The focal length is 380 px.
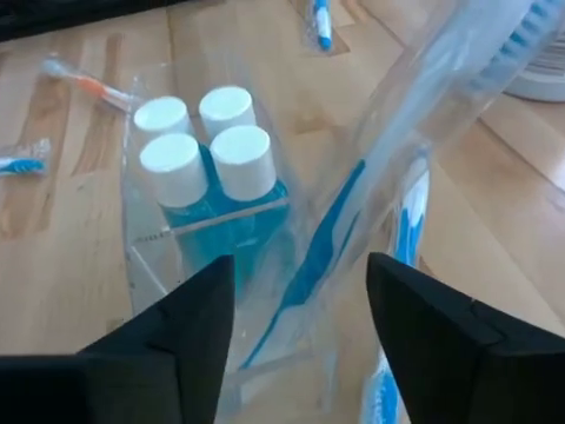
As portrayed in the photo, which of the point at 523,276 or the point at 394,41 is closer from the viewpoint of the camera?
the point at 523,276

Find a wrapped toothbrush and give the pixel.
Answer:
(336,230)

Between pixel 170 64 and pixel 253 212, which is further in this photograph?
pixel 170 64

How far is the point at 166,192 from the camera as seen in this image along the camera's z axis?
144 millimetres

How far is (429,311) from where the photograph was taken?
7.5 cm

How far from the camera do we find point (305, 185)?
0.254 metres

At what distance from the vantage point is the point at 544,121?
0.890 feet

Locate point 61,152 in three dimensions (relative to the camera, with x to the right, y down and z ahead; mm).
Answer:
(-178, -48, 303)

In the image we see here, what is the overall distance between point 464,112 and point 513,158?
52mm

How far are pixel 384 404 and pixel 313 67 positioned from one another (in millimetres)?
278

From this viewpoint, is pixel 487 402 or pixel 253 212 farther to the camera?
pixel 253 212

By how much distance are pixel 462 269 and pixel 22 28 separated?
535 mm

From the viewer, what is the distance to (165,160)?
0.139m

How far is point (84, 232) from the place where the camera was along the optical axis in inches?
9.74

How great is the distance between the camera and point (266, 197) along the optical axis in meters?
0.148

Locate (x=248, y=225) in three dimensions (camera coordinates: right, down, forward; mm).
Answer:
(-13, 5, 147)

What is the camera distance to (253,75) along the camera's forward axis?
0.345 m

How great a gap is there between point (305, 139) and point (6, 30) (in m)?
0.415
